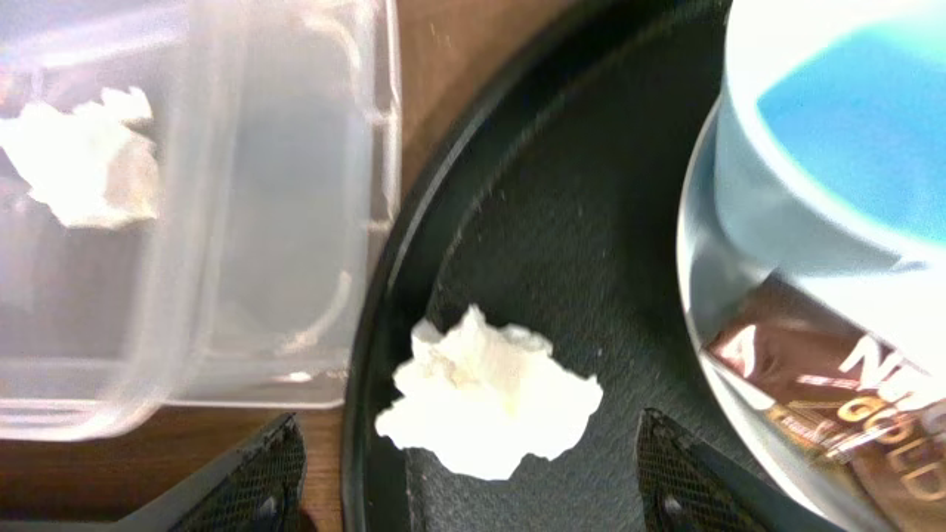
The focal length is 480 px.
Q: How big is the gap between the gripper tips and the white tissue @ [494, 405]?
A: It's 4.6 cm.
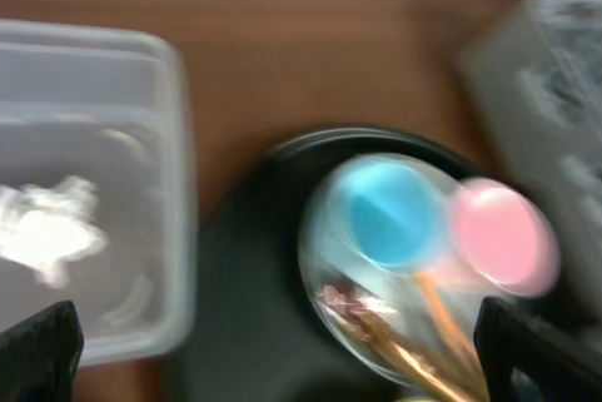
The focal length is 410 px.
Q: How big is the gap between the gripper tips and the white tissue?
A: It's 22.3 cm.
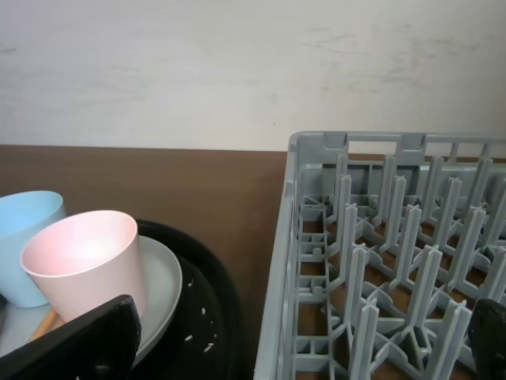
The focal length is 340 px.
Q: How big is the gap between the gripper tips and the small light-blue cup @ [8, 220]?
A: It's 33.6 cm.
